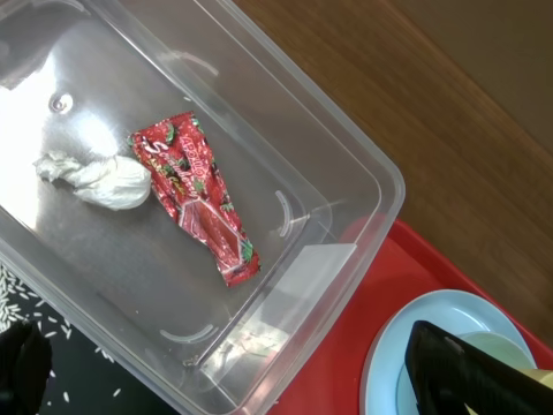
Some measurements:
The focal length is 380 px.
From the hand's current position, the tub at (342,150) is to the right.
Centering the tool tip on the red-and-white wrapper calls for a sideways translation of 2.3 cm to the left.
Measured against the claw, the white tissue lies left.
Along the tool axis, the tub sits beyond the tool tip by 16.3 cm.
